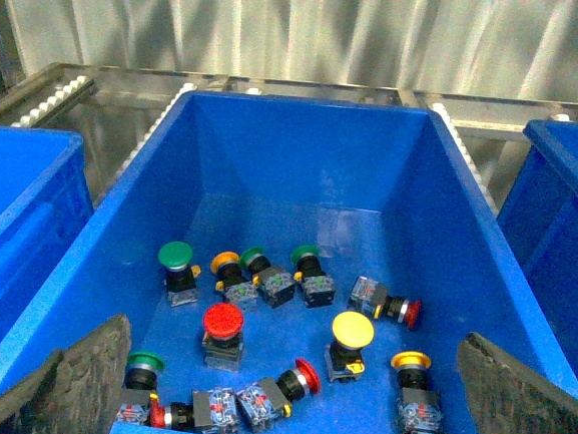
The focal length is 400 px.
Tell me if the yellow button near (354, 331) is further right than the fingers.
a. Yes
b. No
a. Yes
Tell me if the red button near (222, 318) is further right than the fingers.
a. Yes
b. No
b. No
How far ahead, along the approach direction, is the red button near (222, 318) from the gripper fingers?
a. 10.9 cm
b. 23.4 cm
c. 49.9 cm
b. 23.4 cm
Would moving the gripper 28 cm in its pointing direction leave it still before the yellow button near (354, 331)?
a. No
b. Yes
a. No
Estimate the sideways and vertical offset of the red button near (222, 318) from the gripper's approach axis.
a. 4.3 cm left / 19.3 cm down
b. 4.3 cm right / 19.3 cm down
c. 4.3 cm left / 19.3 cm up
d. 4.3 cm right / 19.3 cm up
a. 4.3 cm left / 19.3 cm down
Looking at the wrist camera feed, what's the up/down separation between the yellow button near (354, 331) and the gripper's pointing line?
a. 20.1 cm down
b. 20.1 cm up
a. 20.1 cm down
